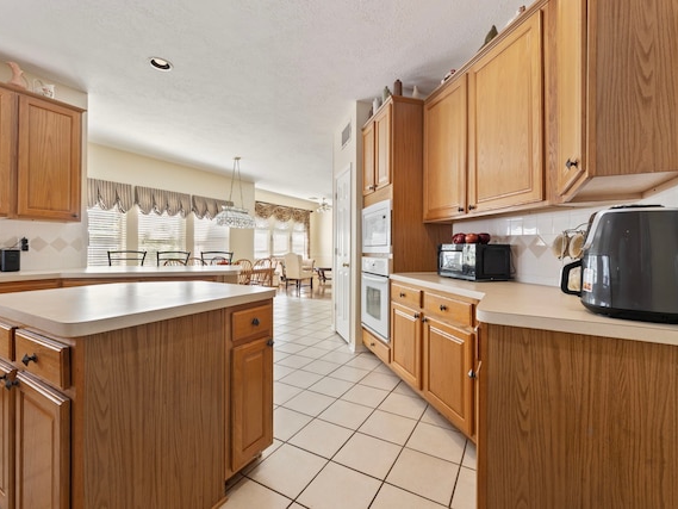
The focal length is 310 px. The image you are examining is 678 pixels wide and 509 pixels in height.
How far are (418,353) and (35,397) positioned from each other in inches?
73.2

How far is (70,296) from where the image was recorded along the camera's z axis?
131cm

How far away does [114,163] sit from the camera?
498 centimetres

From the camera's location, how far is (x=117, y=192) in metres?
4.95

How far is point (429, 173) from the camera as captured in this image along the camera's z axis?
2.60 metres

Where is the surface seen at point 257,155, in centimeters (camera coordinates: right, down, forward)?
(-132, -163, 516)

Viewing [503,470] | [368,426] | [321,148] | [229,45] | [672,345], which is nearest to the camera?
[672,345]

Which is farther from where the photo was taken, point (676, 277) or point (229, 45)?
point (229, 45)

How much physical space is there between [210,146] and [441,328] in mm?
4357

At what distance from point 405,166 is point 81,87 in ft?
10.6

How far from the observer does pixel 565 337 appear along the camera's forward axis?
0.96m

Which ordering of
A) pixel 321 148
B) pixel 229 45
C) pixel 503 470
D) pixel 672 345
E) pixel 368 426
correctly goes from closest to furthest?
pixel 672 345, pixel 503 470, pixel 368 426, pixel 229 45, pixel 321 148

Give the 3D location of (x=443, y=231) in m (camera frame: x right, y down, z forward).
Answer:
(0.95, -0.20, 2.78)

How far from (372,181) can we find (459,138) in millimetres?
952

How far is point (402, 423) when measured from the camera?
1.93 metres

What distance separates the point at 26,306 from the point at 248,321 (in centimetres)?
74

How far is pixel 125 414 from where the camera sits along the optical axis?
38.2 inches

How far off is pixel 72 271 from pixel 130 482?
242 cm

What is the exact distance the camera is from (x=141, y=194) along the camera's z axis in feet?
17.2

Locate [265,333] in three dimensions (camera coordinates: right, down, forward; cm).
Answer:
(-35, 38, 151)

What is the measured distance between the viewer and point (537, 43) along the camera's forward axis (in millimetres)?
1593

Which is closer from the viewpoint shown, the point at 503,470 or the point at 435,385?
the point at 503,470

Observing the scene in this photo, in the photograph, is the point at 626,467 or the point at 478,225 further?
the point at 478,225
